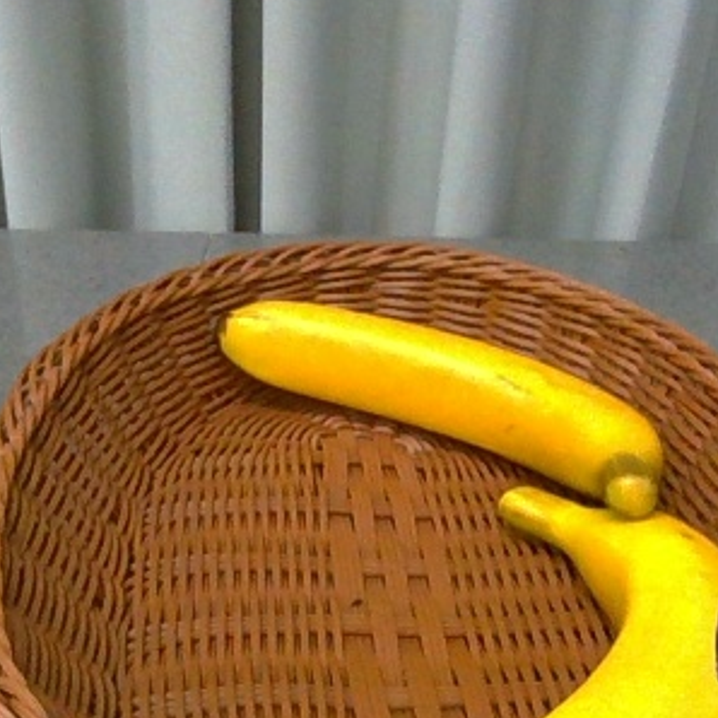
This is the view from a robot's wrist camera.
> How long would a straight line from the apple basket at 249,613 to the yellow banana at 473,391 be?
12 centimetres
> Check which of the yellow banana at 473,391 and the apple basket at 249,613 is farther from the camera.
the yellow banana
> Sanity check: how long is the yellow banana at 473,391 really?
18 centimetres
